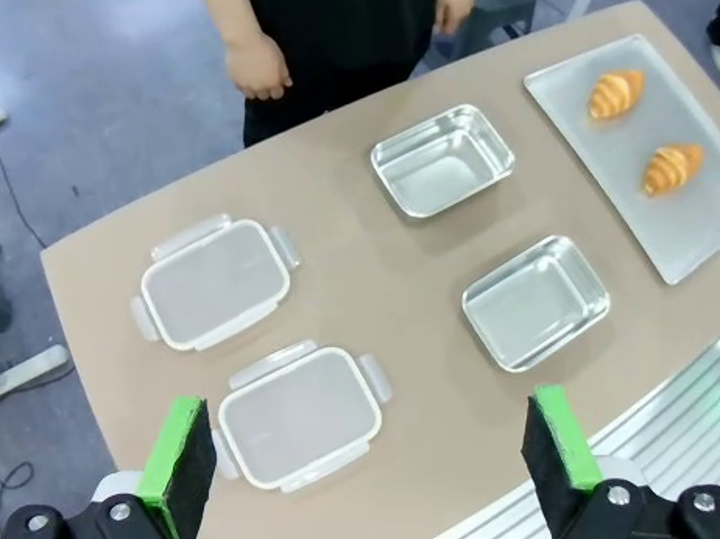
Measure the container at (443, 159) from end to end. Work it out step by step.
Physical size ≈ 18.2 cm
Edge pixels: (387, 190), (497, 131)
Size in the image = √((497 − 387)² + (190 − 131)²) = 125 px
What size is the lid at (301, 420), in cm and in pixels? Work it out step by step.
Physical size ≈ 19.7 cm
Edge pixels: (234, 458), (369, 383)
Size in the image = √((369 − 234)² + (458 − 383)²) = 154 px
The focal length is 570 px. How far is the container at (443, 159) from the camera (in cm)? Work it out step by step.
Depth = focal length × physical size ÷ size in the image = 570 × 18.2 ÷ 125 = 83.0 cm
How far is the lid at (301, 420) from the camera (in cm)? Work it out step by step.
Depth = focal length × physical size ÷ size in the image = 570 × 19.7 ÷ 154 = 72.9 cm
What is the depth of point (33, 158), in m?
1.78
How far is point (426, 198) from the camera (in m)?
0.80
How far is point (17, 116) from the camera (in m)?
1.84
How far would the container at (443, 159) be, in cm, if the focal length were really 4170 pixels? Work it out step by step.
Depth = focal length × physical size ÷ size in the image = 4170 × 18.2 ÷ 125 = 607.2 cm
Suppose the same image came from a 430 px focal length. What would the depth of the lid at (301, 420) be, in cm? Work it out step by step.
Depth = focal length × physical size ÷ size in the image = 430 × 19.7 ÷ 154 = 55.0 cm
